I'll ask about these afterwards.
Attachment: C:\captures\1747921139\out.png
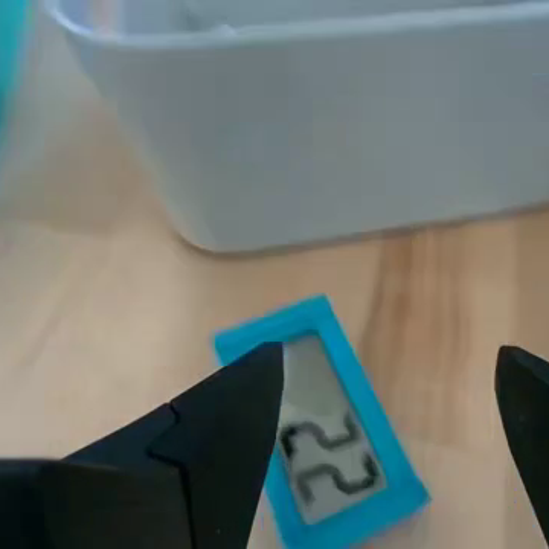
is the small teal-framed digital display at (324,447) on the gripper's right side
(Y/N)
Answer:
N.
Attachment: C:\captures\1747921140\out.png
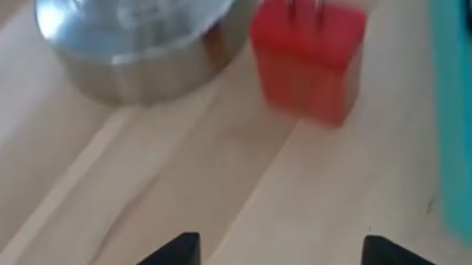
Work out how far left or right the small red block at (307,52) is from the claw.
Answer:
Maybe 2 cm to the right.
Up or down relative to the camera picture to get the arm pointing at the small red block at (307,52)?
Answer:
Go up.
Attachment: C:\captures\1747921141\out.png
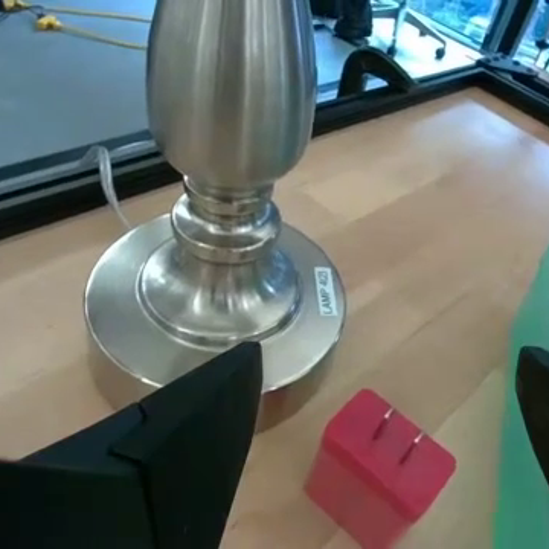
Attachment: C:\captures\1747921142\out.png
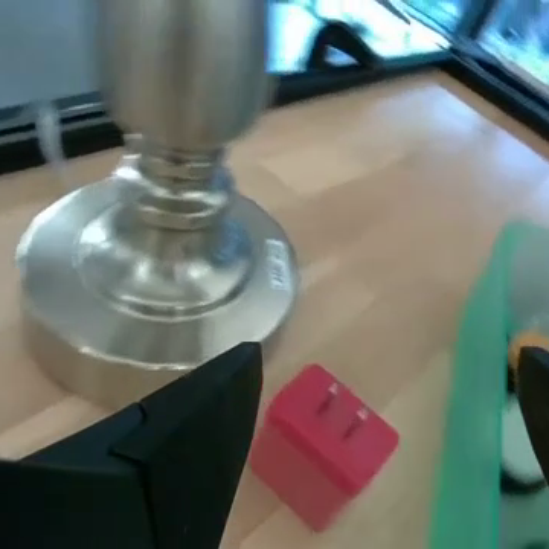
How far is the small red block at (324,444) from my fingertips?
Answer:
8 cm in a straight line.
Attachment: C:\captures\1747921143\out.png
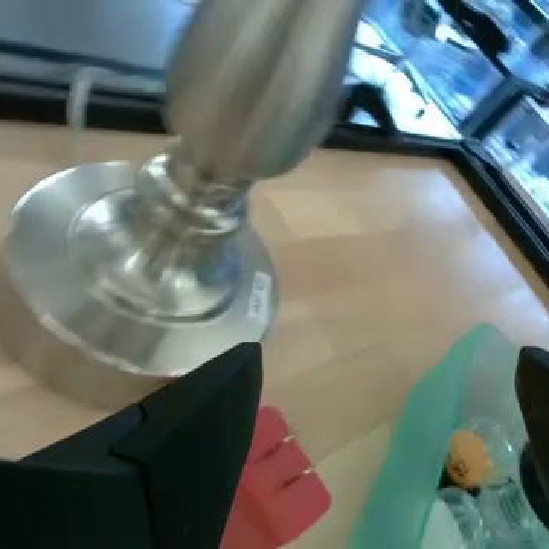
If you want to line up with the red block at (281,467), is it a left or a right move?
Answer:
Left, as far as I can tell.
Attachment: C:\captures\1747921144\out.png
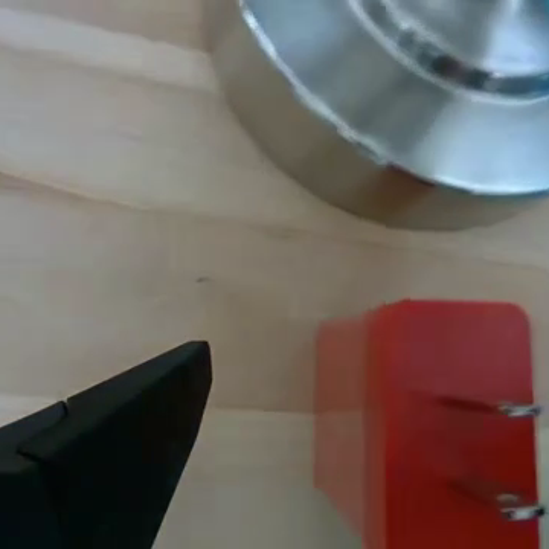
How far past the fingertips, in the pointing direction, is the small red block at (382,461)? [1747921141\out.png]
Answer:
Something like 5 cm.
